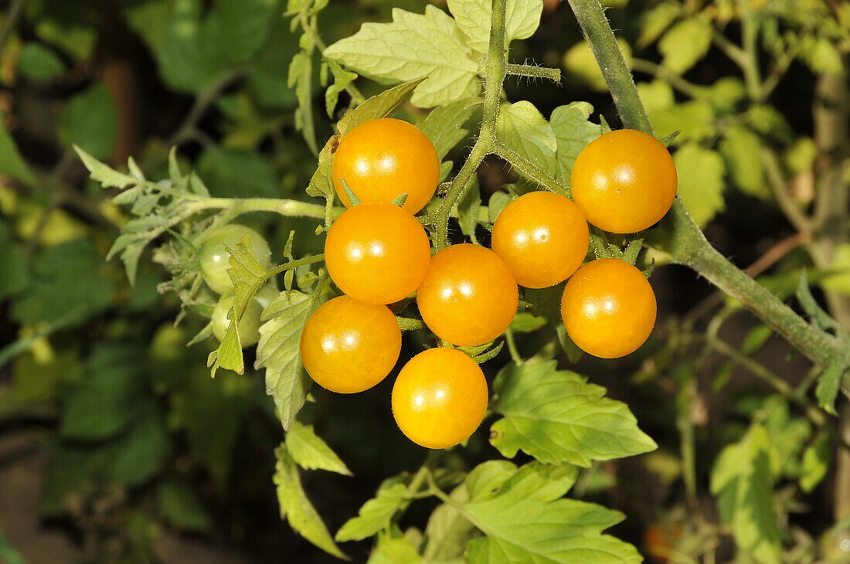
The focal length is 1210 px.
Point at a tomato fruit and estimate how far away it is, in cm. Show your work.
Pixel: (623, 181)
Opposite edges: (572, 198), (674, 164)
Apparent span = sqrt((674 - 572)**2 + (198 - 164)**2) = 108 px
True span ~ 2.4 cm
Depth = focal length * true span / apparent span = 1210 * 2.4 / 108 = 26.9 cm
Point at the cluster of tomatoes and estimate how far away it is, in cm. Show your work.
Pixel: (464, 271)
Opposite edges: (215, 332), (671, 203)
Apparent span = sqrt((671 - 215)**2 + (332 - 203)**2) = 474 px
True span ~ 10.8 cm
Depth = focal length * true span / apparent span = 1210 * 10.8 / 474 = 27.6 cm
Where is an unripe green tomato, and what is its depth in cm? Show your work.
Pixel: (222, 257)
Opposite edges: (204, 275), (256, 232)
Apparent span = sqrt((256 - 204)**2 + (275 - 232)**2) = 67 px
True span ~ 1.9 cm
Depth = focal length * true span / apparent span = 1210 * 1.9 / 67 = 34.3 cm
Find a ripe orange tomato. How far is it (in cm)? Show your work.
Pixel: (376, 253)
Opposite edges: (328, 238), (427, 267)
Apparent span = sqrt((427 - 328)**2 + (267 - 238)**2) = 103 px
True span ~ 2.3 cm
Depth = focal length * true span / apparent span = 1210 * 2.3 / 103 = 27.0 cm
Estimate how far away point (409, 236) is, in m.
0.266
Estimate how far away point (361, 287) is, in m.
0.268
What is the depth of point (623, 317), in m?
0.275
